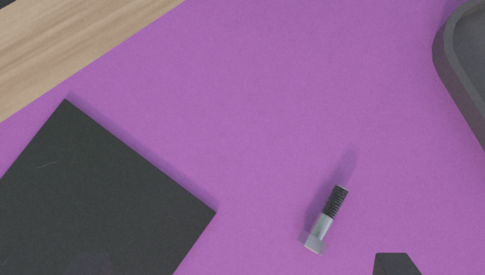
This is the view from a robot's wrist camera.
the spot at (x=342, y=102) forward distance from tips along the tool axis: 109 mm.
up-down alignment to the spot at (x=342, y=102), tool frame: Up: 14 mm.
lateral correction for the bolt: Right: 38 mm.
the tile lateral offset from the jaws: Left: 77 mm.
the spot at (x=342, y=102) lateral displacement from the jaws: Right: 52 mm.
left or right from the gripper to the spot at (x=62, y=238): Left.
